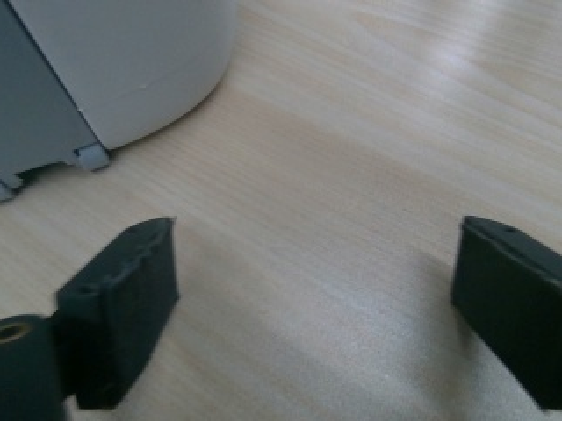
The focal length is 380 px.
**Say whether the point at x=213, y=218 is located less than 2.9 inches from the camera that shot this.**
No

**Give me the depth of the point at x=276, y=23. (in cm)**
Looks like 16.4 centimeters.

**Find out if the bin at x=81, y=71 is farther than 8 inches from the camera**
No

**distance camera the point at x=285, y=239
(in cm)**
Around 11.5 centimeters.

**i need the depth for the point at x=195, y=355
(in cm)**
It's about 9.9 centimeters away.

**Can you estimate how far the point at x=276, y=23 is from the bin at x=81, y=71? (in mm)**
Estimated: 93 millimeters.

